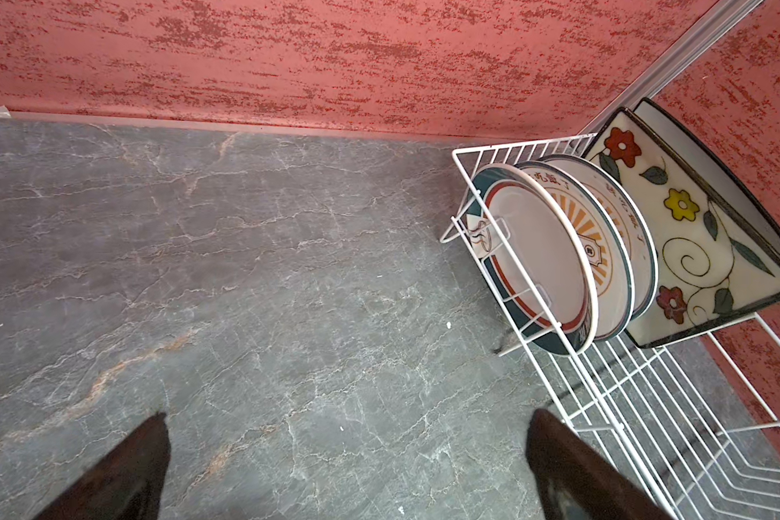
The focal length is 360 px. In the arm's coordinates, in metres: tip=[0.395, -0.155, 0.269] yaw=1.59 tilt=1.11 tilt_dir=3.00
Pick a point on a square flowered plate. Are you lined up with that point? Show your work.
Square flowered plate: pixel (733, 266)
Spot straight below the gripper: (245, 483)
Offset right in the image: about 0.405 m
Offset up in the image: about 0.150 m
Image right, in the arm's axes = (cos(yaw), sin(yaw)) = (cos(1.59), sin(1.59)) = (-0.019, 1.000)
Image up, in the arm's axes = (-sin(yaw), cos(yaw)) = (-1.000, -0.019)
Move = offset right * image right + offset up * image up = 0.405 * (-0.019, 1.000) + 0.150 * (-1.000, -0.019) = (-0.158, 0.402) m
Target = tip + move = (0.395, -0.155) + (-0.158, 0.402) = (0.237, 0.247) m
Distance to move = sqrt((-0.158)^2 + 0.402^2) = 0.432 m
Lined up (within 0.02 m)? 0.432 >= 0.02, so no
